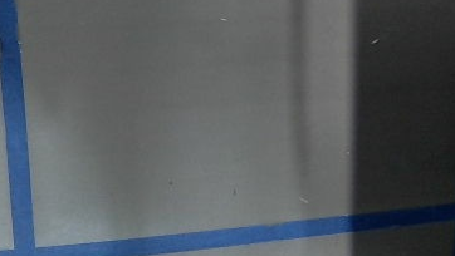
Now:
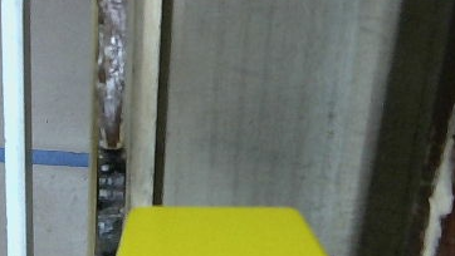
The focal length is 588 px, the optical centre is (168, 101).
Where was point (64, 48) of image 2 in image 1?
[252, 100]
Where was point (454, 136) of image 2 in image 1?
out of view
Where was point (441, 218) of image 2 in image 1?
out of view
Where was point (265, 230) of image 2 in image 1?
out of view
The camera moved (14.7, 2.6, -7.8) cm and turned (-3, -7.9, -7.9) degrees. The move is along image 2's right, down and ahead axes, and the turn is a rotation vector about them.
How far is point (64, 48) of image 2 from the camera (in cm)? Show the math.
Match in image 1: (252, 100)
Lens distortion: small
Corrected for the turn = (252, 100) rotated by (3, 7.9, 7.9) degrees = (338, 86)
Parallax in x = 338 - 64 = 274 px
Pixels from centre = 338 - 168 = 170 px
Depth = (focal length · move right - pixels from centre · move ahead) / parallax = (588 · 14.7 - 170 · (-7.8)) / 274 = (8643.6 - (-1326)) / 274 = 9969.6 / 274 = 36.4 cm
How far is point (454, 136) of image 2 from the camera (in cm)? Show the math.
Match in image 1: out of view, so can't triangulate
Depth ≈ 15.6 cm
